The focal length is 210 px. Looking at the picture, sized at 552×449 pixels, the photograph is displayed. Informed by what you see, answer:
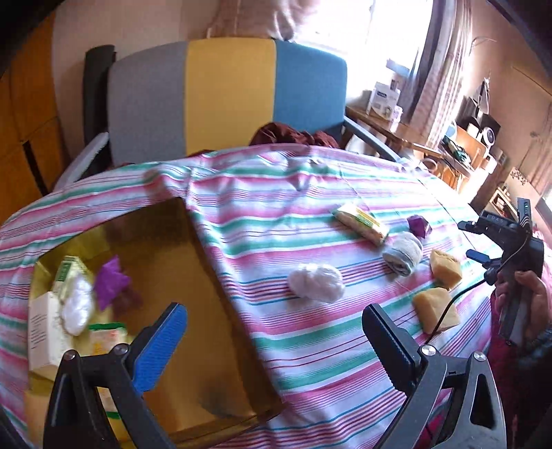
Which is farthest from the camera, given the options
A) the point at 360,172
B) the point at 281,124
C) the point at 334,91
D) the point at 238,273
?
the point at 334,91

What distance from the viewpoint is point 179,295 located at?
0.23 m

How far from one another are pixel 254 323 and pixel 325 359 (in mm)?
88

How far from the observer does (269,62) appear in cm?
66.0

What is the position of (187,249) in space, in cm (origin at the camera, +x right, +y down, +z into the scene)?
(-11.8, 1.1, 27.3)

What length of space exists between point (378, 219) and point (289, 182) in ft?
0.63

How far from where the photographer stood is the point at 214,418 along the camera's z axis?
0.482 ft

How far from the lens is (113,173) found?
1.152 feet

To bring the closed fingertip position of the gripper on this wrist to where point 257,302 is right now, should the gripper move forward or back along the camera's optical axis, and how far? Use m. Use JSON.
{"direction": "forward", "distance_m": 0.106}

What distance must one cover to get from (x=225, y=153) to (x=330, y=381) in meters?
0.53

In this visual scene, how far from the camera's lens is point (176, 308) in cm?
9.7

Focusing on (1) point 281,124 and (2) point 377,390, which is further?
(1) point 281,124

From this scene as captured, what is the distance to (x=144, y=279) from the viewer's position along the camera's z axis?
0.771ft

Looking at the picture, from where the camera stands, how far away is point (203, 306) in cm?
22.6

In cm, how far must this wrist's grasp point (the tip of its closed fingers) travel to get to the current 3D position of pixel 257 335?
9.0

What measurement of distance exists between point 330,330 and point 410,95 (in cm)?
174.3

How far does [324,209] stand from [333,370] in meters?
0.27

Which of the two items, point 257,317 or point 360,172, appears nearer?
point 257,317

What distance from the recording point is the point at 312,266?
246 mm

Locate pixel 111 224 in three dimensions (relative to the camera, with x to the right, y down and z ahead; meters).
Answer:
(-0.226, -0.023, 0.229)

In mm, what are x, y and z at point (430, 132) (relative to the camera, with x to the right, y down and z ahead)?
(1185, -826, 1119)

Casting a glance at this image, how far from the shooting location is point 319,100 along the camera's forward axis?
813 millimetres

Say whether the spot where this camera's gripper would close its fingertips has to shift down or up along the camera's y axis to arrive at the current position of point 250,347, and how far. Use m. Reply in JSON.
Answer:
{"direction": "down", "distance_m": 0.072}

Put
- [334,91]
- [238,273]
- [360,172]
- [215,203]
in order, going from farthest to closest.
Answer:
1. [334,91]
2. [360,172]
3. [215,203]
4. [238,273]

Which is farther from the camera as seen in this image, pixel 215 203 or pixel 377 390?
pixel 215 203

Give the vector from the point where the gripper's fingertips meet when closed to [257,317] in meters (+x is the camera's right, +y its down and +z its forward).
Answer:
(-0.018, 0.048, 0.089)

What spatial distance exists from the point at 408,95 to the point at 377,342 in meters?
1.79
